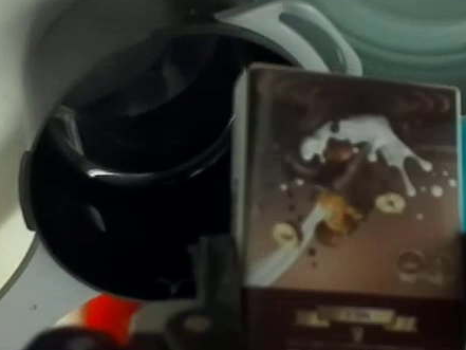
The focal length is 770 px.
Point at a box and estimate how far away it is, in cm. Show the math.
Position in the image: (345, 139)
Edges: (240, 253), (458, 246)
Size in pixels = √((458 - 240)² + (253 - 246)²) = 218 px
Physical size ≈ 4.4 cm
Depth = focal length · physical size / size in pixels = 770 · 4.4 / 218 = 15.5 cm
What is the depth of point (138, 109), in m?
0.354
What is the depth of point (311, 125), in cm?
15.5
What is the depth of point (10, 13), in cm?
32.2
